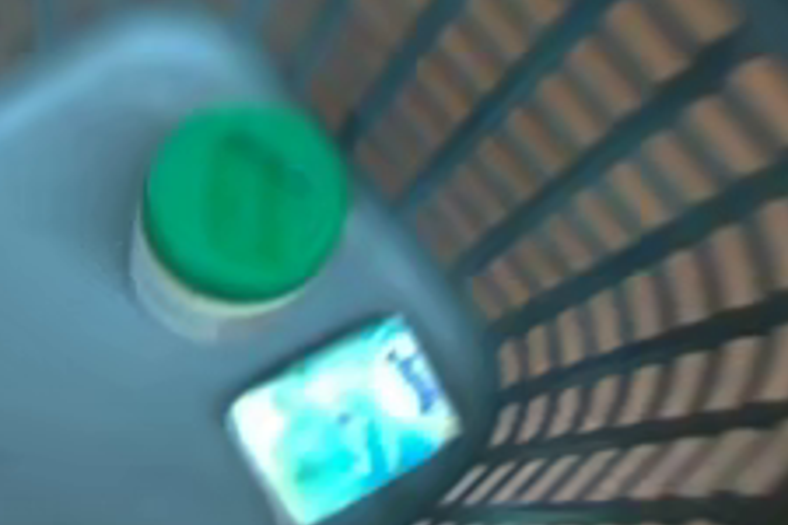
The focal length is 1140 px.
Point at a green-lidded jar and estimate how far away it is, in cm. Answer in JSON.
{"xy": [243, 215], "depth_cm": 37.6}
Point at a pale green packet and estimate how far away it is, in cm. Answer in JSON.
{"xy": [341, 425], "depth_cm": 41.7}
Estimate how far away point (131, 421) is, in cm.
42.2
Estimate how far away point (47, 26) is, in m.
0.424
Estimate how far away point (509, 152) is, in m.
0.390
